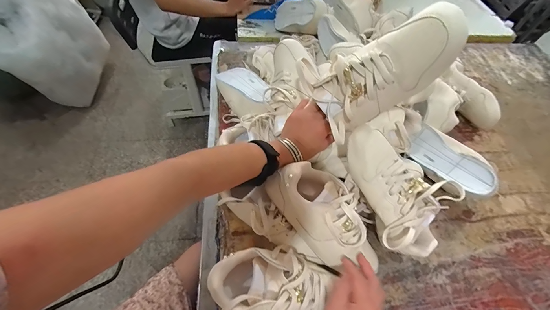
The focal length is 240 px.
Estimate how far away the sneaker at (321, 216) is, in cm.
40.0
